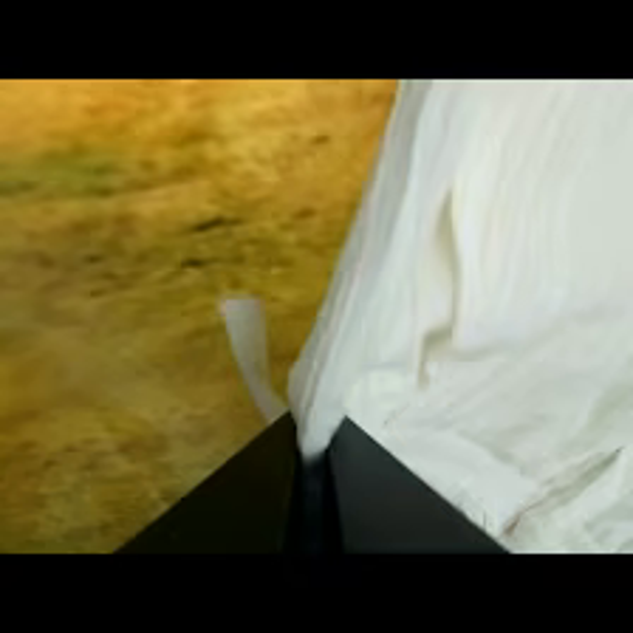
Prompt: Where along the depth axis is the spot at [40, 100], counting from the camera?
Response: roughly 173 millimeters

